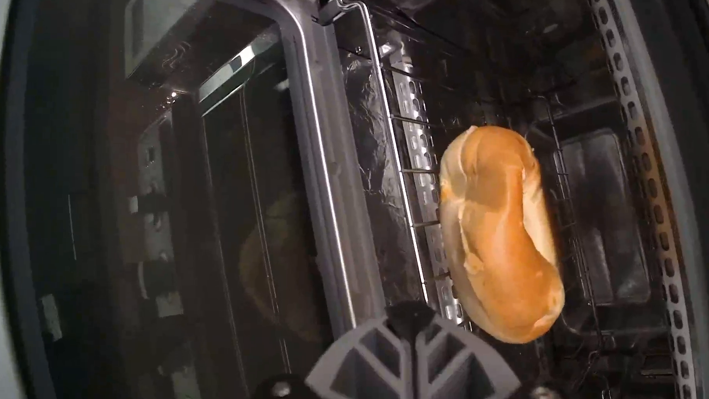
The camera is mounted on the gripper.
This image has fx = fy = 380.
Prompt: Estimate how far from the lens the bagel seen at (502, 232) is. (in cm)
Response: 15.4

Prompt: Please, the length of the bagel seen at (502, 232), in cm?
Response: 10.7

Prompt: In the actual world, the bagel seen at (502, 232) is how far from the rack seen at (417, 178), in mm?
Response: 132

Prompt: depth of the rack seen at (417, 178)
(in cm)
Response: 27.8

